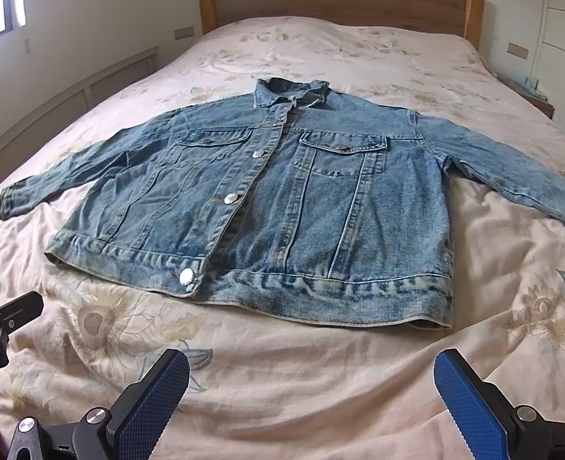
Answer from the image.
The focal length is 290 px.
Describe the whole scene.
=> A denim jacket is spread out flat on a bed with its sleeves stretched to the sides. The bed has a floral cover and a wooden headboard at the far end. Gripper jaws are visible at the bottom of the view.
Between the blue denim jacket near (282, 206) and the spot at (464, 50), which is at greater depth?
=> spot at (464, 50)
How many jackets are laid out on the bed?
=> One jacket
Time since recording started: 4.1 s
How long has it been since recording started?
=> 4.1 s
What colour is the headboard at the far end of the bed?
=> Brown
